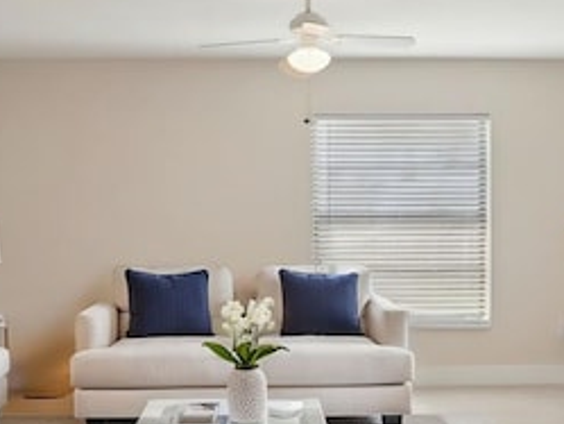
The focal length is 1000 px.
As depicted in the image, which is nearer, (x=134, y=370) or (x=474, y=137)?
(x=134, y=370)

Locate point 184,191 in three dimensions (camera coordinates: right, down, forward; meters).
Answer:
(-0.72, -0.15, 7.40)

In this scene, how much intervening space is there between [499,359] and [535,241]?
93 centimetres

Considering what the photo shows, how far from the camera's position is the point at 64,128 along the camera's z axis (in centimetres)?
737

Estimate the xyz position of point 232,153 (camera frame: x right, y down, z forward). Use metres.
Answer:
(-0.37, -0.43, 7.41)

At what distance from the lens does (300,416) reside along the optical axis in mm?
4612

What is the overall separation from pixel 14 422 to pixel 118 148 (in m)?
2.18

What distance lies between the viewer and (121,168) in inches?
291

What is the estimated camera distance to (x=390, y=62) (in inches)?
293

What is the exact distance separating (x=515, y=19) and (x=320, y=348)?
2248mm

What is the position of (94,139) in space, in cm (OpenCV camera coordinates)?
(-138, -53, 738)

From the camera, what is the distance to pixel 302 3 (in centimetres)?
536

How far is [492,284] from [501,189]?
28.2 inches

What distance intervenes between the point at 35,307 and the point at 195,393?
206 centimetres

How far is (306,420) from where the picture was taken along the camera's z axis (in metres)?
4.53

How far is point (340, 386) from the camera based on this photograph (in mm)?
5913

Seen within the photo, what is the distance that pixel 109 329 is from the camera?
635 centimetres

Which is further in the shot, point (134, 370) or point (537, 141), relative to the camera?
point (537, 141)

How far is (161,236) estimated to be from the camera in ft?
24.3

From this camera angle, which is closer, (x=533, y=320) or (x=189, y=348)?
(x=189, y=348)

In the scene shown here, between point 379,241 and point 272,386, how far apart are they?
202cm
